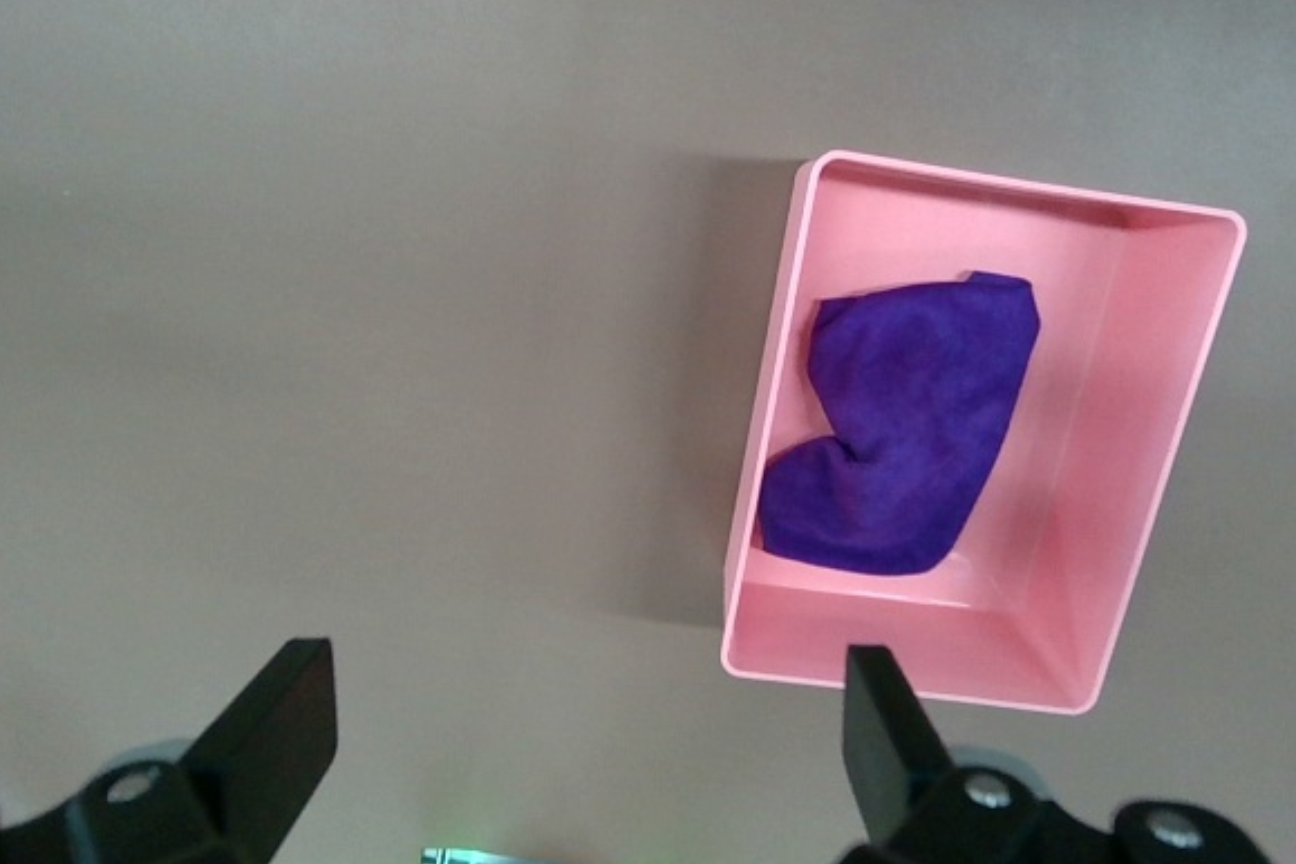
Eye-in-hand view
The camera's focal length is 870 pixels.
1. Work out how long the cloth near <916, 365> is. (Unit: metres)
That's around 0.211 metres.
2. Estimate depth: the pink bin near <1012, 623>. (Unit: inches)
I'd estimate 24.6 inches.
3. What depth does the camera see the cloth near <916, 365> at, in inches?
That's 21.9 inches.
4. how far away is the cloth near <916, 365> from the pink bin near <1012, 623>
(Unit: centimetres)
Around 22.1 centimetres.
